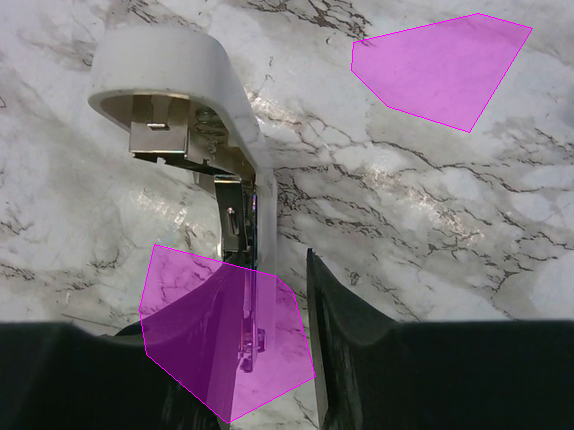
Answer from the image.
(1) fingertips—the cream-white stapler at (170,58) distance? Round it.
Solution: 10 centimetres
